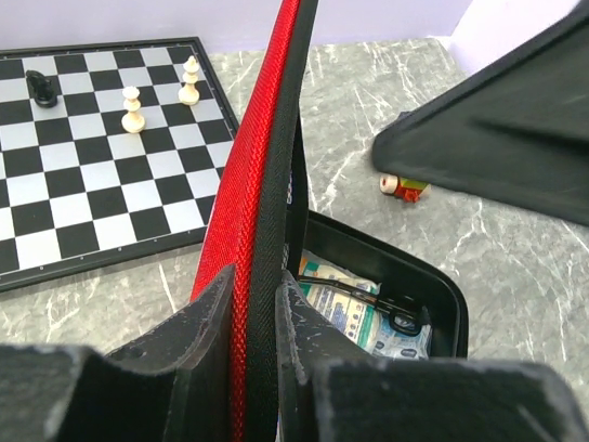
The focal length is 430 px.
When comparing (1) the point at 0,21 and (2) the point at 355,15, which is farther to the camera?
(2) the point at 355,15

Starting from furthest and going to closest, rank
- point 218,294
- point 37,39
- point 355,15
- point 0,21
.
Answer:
1. point 355,15
2. point 37,39
3. point 0,21
4. point 218,294

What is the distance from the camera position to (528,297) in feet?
1.77

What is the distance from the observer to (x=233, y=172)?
157mm

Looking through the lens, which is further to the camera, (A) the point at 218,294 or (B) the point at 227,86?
(B) the point at 227,86

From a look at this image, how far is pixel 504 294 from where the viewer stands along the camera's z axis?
1.748 feet

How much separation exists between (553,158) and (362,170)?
1.487 ft

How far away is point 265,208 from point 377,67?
646 millimetres

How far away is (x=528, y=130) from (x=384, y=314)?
322 mm

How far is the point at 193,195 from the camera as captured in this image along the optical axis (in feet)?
1.52

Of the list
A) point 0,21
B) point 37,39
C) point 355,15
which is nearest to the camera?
point 0,21

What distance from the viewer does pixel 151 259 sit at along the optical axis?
17.15 inches

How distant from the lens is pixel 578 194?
0.410 ft

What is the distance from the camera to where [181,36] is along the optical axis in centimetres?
59.0

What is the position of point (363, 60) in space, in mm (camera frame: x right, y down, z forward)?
(113, -266, 709)

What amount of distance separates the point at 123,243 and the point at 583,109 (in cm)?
39.1

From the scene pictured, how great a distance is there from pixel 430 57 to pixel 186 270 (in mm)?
589

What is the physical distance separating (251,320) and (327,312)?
0.31 metres

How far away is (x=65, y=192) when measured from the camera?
1.398 feet

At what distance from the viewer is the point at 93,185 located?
1.438 ft

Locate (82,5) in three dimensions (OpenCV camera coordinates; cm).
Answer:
(-25.6, -26.0, 50.0)

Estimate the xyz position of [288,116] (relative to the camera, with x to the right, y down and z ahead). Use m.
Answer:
(-0.002, -0.037, 0.151)

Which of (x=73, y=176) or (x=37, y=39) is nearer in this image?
(x=73, y=176)
